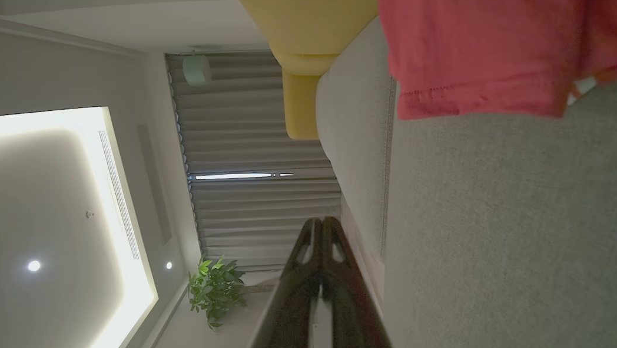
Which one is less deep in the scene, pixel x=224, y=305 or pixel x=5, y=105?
pixel x=5, y=105
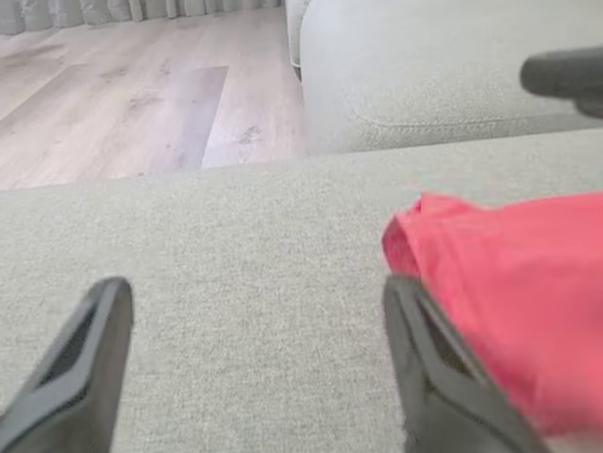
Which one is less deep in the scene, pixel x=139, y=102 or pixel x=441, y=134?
pixel x=441, y=134
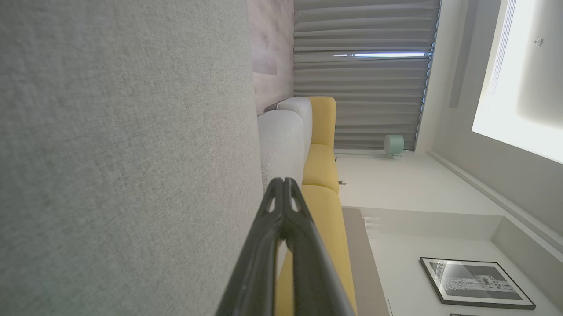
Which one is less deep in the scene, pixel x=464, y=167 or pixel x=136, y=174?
pixel x=136, y=174
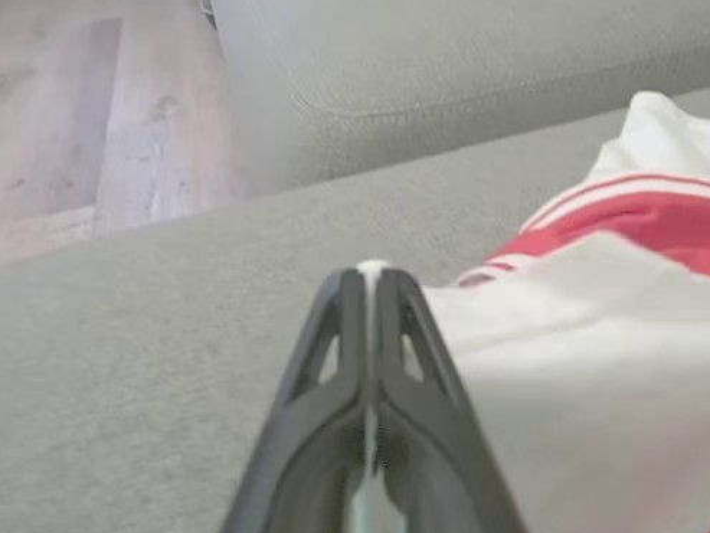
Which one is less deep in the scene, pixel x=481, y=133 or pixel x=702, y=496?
pixel x=702, y=496
